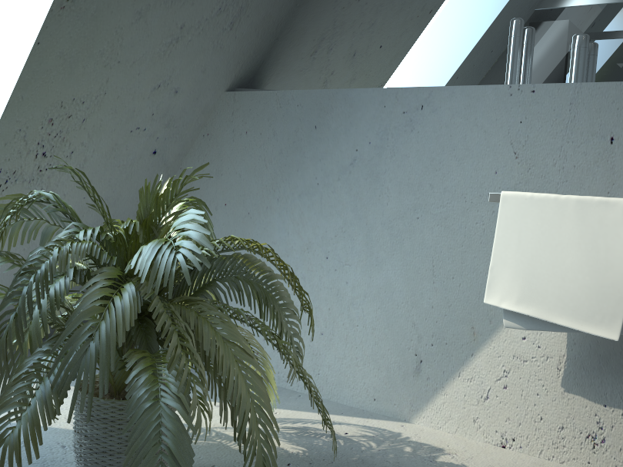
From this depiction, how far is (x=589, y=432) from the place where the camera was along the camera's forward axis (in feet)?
7.09

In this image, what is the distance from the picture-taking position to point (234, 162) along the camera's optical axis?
2945 millimetres

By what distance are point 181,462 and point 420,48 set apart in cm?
182

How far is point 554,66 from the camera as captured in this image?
230 cm

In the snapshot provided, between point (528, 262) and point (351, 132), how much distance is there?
89 centimetres

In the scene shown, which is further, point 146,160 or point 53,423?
point 146,160

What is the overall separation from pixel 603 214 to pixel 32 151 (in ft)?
6.37

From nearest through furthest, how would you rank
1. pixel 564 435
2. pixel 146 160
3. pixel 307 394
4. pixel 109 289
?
pixel 109 289
pixel 564 435
pixel 307 394
pixel 146 160

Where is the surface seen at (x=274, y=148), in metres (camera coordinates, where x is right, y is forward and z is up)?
(-0.15, 2.82, 0.35)

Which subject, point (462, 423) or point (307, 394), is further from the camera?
point (307, 394)

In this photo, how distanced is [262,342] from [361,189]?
80 cm

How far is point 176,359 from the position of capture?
1.45m

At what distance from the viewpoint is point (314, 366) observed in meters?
2.74

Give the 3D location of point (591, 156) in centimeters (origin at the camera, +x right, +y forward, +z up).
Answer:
(88, 213, 24)

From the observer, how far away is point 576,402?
218 centimetres

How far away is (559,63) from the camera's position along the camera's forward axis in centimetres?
229

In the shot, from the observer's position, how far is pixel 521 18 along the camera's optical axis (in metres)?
2.28

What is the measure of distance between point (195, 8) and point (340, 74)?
628 mm

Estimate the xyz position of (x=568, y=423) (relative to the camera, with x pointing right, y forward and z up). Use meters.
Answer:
(0.83, 2.20, -0.61)

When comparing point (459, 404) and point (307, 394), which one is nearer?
point (459, 404)

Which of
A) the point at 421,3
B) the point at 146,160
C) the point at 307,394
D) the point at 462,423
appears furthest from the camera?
the point at 146,160

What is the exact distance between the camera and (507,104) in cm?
228

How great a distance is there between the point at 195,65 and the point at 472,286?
1383 millimetres
